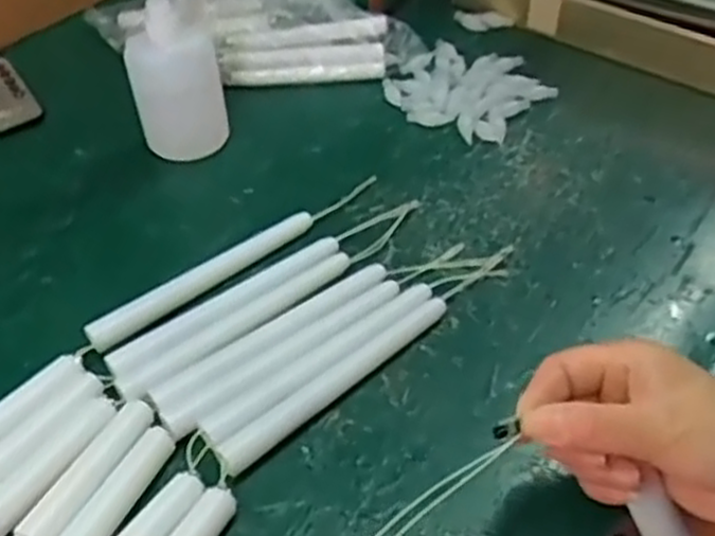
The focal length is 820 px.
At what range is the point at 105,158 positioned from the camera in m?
0.57

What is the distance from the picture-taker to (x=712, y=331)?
0.46m

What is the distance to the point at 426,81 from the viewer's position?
61.4 cm

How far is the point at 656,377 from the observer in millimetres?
346

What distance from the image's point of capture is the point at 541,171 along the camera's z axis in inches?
21.76

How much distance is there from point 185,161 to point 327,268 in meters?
0.14

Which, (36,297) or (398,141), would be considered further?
(398,141)

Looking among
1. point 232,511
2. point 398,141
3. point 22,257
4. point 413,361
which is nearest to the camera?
point 232,511

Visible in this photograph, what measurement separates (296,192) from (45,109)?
0.21 meters

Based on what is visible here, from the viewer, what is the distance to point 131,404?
0.43 metres

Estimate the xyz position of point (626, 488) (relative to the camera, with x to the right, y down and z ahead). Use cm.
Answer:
(11.5, 9.4, 35.4)

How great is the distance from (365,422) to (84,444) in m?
0.14

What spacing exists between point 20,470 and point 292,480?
134mm

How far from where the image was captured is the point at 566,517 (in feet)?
1.26

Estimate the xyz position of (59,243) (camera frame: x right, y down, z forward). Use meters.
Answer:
(-0.189, -0.016, 0.519)

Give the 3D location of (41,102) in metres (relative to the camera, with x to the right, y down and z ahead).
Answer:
(-0.237, -0.124, 0.612)

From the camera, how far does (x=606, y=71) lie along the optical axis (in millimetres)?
629

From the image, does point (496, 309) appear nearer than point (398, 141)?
Yes

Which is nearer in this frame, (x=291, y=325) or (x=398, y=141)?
(x=291, y=325)

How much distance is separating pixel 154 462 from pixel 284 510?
6.9cm

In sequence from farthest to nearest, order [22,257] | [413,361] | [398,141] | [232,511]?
[398,141], [22,257], [413,361], [232,511]

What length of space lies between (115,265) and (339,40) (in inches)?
9.35

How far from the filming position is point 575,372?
0.35 m
